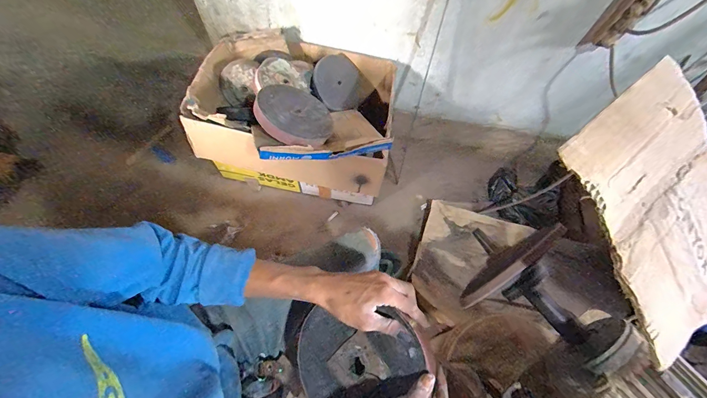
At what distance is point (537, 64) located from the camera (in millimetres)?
962

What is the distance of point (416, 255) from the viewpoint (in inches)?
42.58

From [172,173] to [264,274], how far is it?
3.214ft

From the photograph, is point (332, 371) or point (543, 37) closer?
point (332, 371)

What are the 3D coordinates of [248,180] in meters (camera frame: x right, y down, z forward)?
(-0.381, -0.067, 1.119)

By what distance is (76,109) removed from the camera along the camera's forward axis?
1041 millimetres

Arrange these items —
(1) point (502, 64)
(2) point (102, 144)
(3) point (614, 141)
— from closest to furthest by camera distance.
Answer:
(3) point (614, 141)
(1) point (502, 64)
(2) point (102, 144)

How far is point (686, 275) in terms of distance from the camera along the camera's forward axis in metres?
0.272

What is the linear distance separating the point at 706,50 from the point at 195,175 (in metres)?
1.620

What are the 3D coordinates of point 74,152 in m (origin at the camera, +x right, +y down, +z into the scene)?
(-1.033, -0.172, 1.144)

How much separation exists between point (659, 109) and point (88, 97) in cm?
146.2

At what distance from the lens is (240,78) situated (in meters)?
0.910

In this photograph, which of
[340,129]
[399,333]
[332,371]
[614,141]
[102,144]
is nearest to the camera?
[614,141]

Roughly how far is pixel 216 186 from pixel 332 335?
0.909 metres

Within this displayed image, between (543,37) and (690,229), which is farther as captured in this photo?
(543,37)

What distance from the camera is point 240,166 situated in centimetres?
102.3

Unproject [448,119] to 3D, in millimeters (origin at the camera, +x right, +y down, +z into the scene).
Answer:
(377, -315, 1212)

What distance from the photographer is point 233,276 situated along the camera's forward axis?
37.0cm

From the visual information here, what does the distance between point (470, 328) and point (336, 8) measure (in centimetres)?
94.4

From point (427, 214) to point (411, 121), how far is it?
1.219 ft

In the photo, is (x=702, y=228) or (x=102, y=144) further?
(x=102, y=144)

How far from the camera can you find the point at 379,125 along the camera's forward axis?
47.15 inches

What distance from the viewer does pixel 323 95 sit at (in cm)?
104.4
